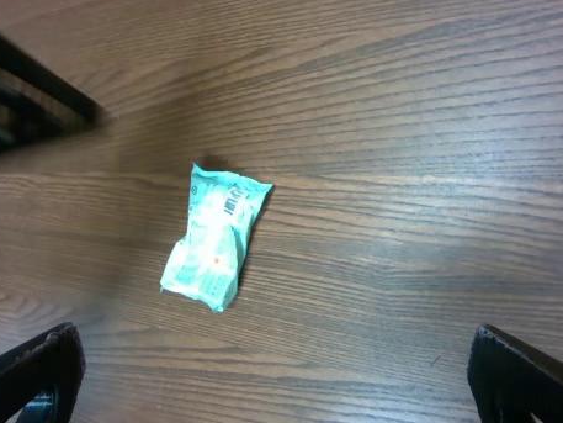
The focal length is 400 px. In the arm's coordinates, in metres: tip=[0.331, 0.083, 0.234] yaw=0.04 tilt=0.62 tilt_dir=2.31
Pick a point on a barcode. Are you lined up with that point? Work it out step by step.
Barcode: pixel (234, 195)
Where the gripper would land if lowered vertically: (402, 252)
Offset right in the image ≈ -0.144 m
Offset up in the image ≈ 0.047 m
Image right, in the arm's axes = (cos(yaw), sin(yaw)) = (cos(0.04), sin(0.04)) = (0.999, 0.040)
Image up, in the arm's axes = (-sin(yaw), cos(yaw)) = (-0.040, 0.999)
Move = offset right * image right + offset up * image up = -0.144 * (0.999, 0.040) + 0.047 * (-0.040, 0.999) = (-0.146, 0.041) m
Goal = tip + move = (0.331, 0.083) + (-0.146, 0.041) = (0.185, 0.124) m
Distance to move = sqrt((-0.146)^2 + 0.041^2) = 0.152 m
Lined up (within 0.02 m)? 0.152 >= 0.02, so no
